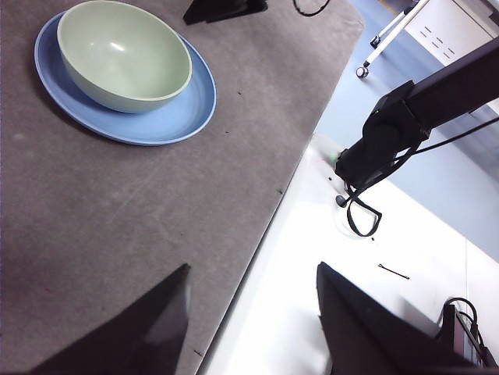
As pictured, are the gripper fingers to the right or the left of the bowl at (123, 56)?
(A) left (B) right

(B)

Would you say my fingertips are to the right of the blue plate at (174, 123)?
(A) Yes (B) No

(A)

To get to the blue plate at (174, 123), does the bowl at (123, 56) need to travel up or down in the frame?
(A) down (B) up

(A)

Would the gripper's fingertips stop short of the blue plate at (174, 123) on a forward move of 14 cm?
(A) No (B) Yes

(B)

